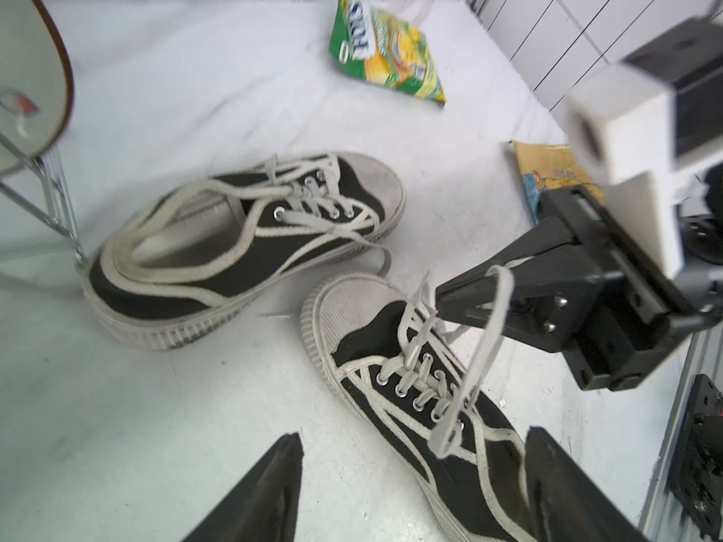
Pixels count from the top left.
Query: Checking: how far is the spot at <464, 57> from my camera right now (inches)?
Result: 19.0 in.
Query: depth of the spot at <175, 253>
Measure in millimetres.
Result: 183 mm.
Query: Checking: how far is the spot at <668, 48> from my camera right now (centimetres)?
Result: 8.9 cm.
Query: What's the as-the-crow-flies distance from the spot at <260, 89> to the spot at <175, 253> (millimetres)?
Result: 212 mm.
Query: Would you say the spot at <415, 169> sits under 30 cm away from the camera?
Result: No.
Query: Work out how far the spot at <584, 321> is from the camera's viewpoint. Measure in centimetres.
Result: 14.0 cm.
